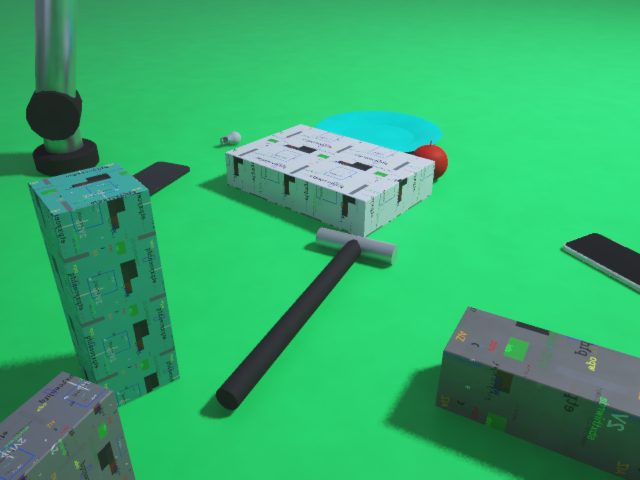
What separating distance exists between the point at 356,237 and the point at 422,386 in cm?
25.4

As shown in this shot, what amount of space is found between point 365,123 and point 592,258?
2.025 ft

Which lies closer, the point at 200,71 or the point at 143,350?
the point at 143,350

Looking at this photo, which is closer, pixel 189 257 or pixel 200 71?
pixel 189 257

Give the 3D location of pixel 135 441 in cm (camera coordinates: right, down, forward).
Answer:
(-16.2, 17.7, 49.5)

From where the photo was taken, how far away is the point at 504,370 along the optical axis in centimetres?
47.4

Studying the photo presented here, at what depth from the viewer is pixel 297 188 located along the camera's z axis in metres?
0.85

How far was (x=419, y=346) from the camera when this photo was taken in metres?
0.60

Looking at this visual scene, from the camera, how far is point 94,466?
325 mm

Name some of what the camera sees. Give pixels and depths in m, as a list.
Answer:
- plate (383, 129): 1.198 m

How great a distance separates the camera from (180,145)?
3.694 ft

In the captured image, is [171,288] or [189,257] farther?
[189,257]

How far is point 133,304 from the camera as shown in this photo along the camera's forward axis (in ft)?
1.62

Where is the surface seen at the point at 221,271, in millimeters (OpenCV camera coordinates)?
(-128, 41, 730)

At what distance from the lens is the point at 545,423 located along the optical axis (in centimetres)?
47.6

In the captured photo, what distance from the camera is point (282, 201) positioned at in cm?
88.5

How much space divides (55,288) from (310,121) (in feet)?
2.35

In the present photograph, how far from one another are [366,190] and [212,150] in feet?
1.38
